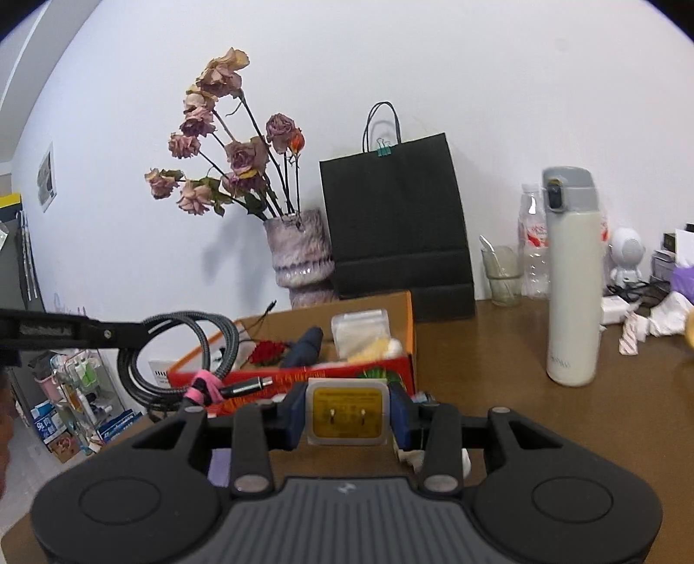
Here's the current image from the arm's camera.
<question>How much distance separates the camera from the point at x=522, y=253, in inches? Tell me briefly.</question>
<answer>That's 21.2 in.</answer>
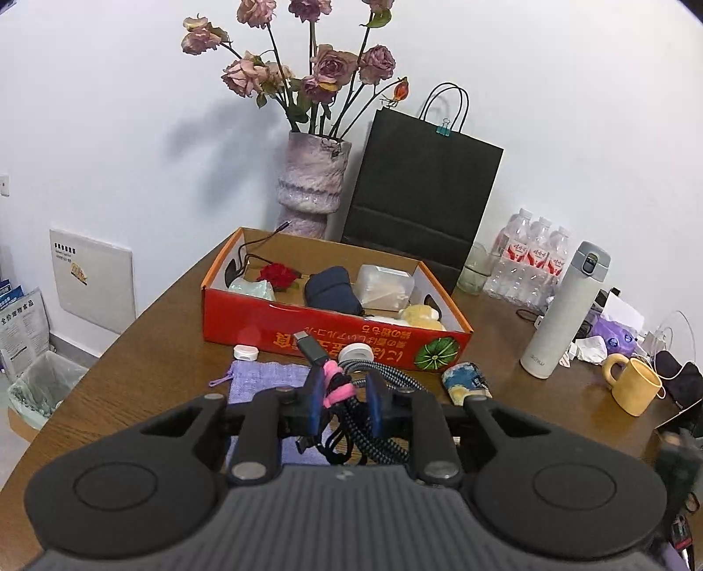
<question>How much distance separates the camera from the point at x=542, y=56, in inches? Tell me briefly.</question>
<answer>That's 19.7 in.</answer>
